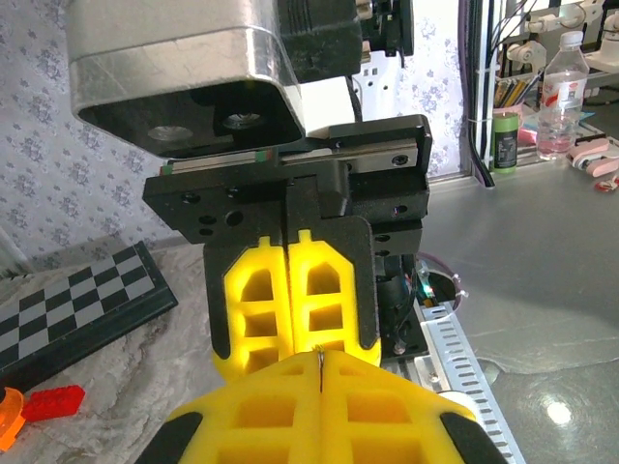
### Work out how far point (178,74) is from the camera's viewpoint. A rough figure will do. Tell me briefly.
Roughly 0.07 meters.

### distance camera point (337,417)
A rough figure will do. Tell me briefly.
Estimated at 0.06 meters.

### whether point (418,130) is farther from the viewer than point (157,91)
Yes.

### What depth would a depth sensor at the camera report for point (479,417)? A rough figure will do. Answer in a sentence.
It's 0.39 meters away.

